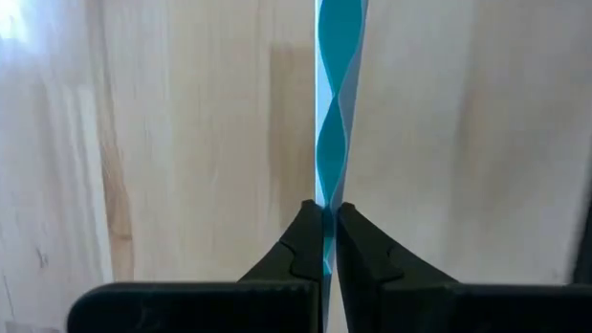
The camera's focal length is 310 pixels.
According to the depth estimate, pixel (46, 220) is 181 millimetres from the camera.
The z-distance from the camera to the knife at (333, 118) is 86 millimetres.
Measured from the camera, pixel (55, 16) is 155 millimetres away.
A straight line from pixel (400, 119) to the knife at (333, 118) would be 58 millimetres long.
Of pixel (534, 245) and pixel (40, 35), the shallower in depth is pixel (534, 245).
